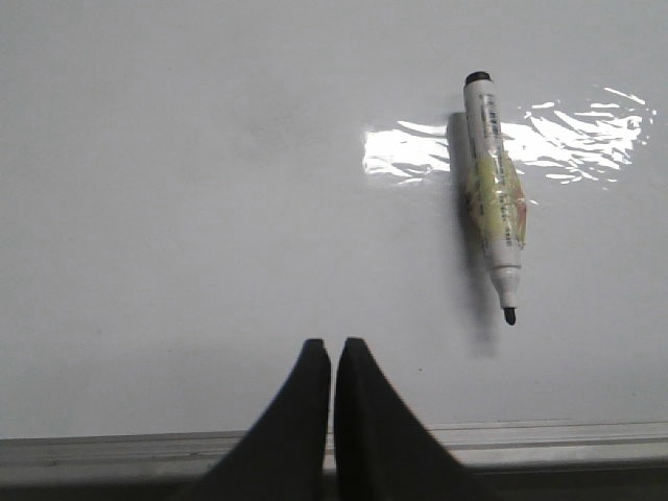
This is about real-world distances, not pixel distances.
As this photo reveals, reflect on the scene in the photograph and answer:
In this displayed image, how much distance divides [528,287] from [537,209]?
0.04 meters

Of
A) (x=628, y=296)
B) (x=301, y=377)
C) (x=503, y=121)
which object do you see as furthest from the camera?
(x=503, y=121)

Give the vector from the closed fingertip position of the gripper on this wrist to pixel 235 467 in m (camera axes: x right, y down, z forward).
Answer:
(-0.013, -0.002, -0.049)

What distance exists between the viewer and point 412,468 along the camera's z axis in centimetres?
6.8

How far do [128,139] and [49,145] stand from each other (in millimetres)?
42

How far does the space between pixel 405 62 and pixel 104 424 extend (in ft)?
0.81

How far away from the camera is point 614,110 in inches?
11.50

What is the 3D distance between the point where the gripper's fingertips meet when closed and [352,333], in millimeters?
136

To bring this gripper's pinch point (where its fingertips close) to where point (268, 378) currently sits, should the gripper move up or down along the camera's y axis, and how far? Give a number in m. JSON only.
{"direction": "down", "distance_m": 0.037}

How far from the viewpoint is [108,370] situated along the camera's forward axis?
24.5cm

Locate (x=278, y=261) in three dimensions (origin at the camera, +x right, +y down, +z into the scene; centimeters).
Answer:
(-2.9, 1.6, 26.3)

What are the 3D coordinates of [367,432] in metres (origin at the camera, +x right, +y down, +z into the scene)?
(0.005, 0.030, 0.077)

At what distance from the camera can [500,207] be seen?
0.799 ft

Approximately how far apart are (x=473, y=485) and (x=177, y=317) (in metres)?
0.21

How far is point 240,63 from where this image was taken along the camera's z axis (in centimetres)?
30.2

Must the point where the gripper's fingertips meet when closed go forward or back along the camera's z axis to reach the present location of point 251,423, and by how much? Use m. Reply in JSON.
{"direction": "forward", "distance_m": 0.121}

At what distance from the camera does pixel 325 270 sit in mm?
261

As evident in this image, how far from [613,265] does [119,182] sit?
0.26 metres

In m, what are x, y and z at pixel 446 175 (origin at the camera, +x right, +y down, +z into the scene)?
(0.060, -0.029, 0.278)

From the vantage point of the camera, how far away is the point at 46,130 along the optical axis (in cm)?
28.5

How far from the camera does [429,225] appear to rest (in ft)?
0.88

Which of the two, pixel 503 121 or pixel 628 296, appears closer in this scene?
pixel 628 296

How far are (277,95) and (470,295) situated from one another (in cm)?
15.4

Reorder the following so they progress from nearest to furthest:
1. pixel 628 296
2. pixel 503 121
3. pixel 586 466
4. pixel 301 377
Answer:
pixel 301 377
pixel 586 466
pixel 628 296
pixel 503 121

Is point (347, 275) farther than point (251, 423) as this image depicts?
Yes

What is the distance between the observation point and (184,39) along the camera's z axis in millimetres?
306
